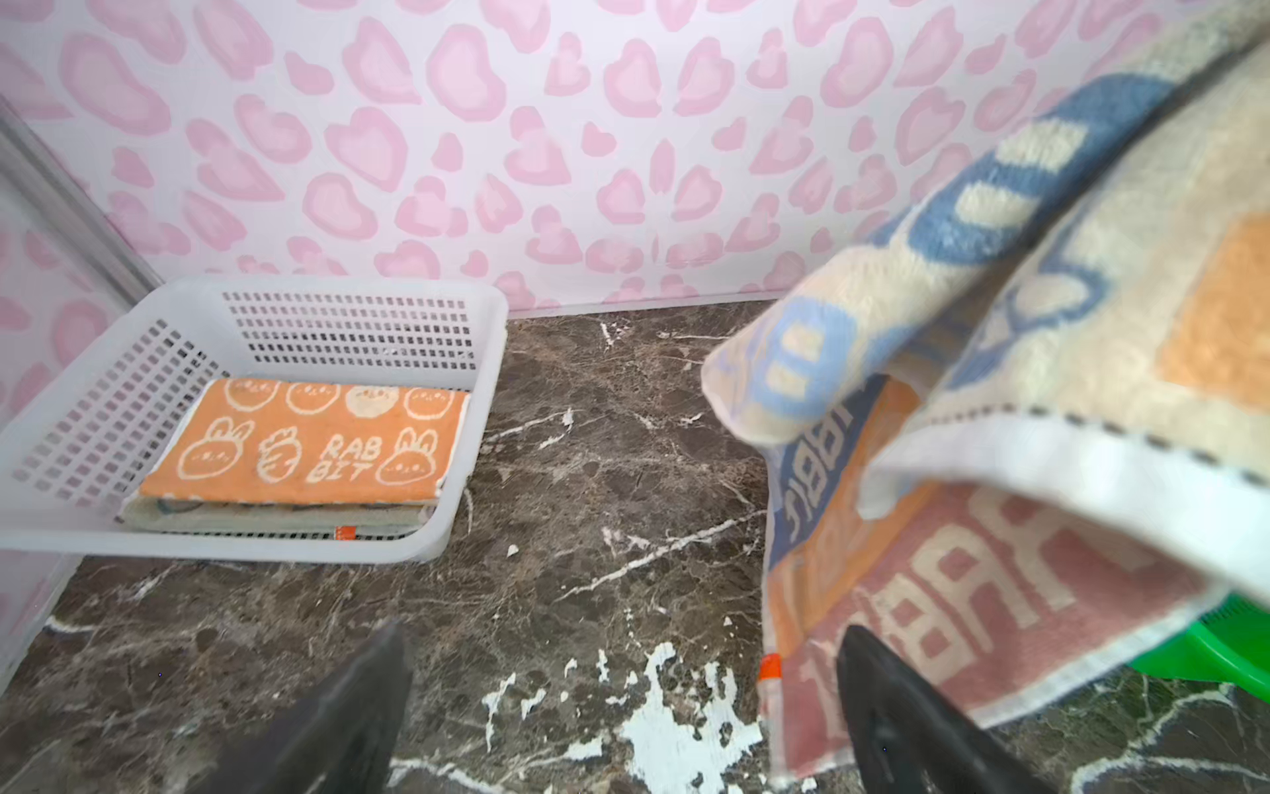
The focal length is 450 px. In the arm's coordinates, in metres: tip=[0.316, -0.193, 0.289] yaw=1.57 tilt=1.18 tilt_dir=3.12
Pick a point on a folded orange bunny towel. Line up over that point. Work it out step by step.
Folded orange bunny towel: at (310, 441)
Going straight down, the gripper lands at: (599, 764)
Error right in the picture ≈ -0.272 m
Error up in the picture ≈ 0.225 m
Picture right, in the arm's axes = (cos(yaw), sin(yaw)) = (cos(1.57), sin(1.57)) = (0.001, 1.000)
Picture up, in the arm's axes = (-sin(yaw), cos(yaw)) = (-1.000, 0.001)
Move = error right · picture right + error up · picture up = -0.272 · (0.001, 1.000) + 0.225 · (-1.000, 0.001) = (-0.225, -0.272) m
Target = tip + move = (0.316, -0.193) + (-0.225, -0.272) = (0.091, -0.465) m
Distance to move = √((-0.225)² + (-0.272)²) = 0.353 m
Lined up before moving (within 0.02 m)? 0.353 ≥ 0.02, so no
